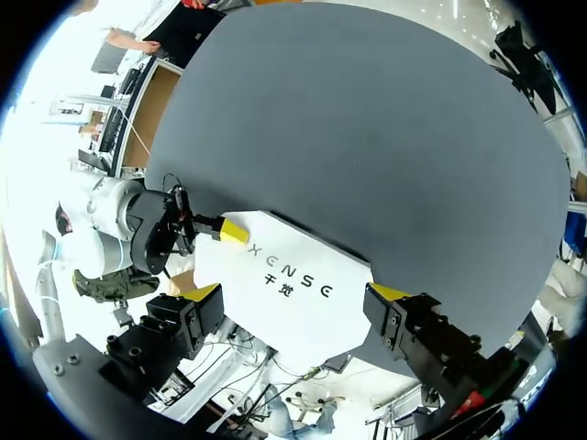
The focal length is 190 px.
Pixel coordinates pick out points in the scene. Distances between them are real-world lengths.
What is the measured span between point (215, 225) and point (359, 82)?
0.320 metres

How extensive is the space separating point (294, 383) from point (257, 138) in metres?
1.323

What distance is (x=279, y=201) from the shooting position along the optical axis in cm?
32.8

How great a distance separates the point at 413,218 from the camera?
9.97 inches

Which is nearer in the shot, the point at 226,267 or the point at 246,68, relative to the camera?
the point at 226,267

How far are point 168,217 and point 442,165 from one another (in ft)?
1.310

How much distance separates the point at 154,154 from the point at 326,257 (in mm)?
597

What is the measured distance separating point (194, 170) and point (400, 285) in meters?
0.479

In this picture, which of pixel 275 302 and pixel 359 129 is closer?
pixel 275 302

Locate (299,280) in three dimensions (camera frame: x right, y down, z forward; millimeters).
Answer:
(4, 72, 223)

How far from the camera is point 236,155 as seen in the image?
1.153ft

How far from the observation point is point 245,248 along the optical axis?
9.34 inches

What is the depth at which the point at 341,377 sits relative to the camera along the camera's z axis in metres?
1.136

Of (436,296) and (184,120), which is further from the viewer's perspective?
(184,120)

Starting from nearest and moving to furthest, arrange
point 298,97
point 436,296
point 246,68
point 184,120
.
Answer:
point 436,296, point 298,97, point 246,68, point 184,120

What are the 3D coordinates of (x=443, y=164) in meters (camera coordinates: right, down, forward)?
(0.227, -0.087, 0.225)

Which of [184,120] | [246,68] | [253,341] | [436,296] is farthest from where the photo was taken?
[253,341]

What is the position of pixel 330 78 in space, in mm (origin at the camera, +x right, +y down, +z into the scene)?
(61, -252, 270)

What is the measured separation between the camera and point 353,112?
0.267 metres

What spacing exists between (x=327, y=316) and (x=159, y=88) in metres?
1.549

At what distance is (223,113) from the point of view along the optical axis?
1.169ft

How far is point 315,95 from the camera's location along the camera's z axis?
285mm

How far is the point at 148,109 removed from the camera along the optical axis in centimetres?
85.8
